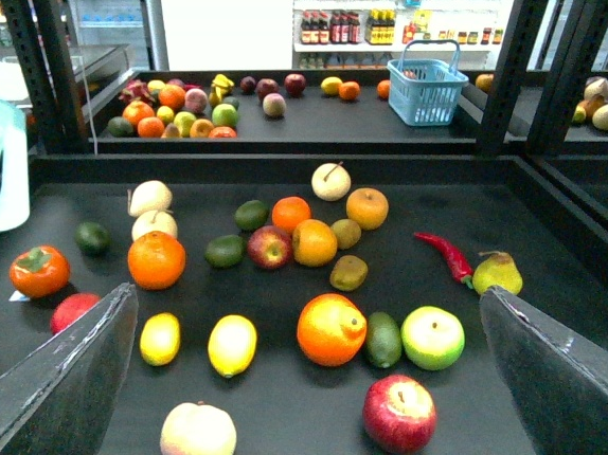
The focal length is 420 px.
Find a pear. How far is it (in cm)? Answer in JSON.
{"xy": [496, 272], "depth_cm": 68.2}
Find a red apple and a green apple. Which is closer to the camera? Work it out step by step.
Red apple: at (398, 413), depth ≈ 46.6 cm
Green apple: at (432, 338), depth ≈ 56.6 cm
Comparison: 46.6 < 56.6
Closer to the camera: red apple
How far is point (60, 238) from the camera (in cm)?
85.3
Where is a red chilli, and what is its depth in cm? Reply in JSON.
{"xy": [448, 254], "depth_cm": 77.4}
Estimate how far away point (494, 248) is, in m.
0.819
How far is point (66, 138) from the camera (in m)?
1.050
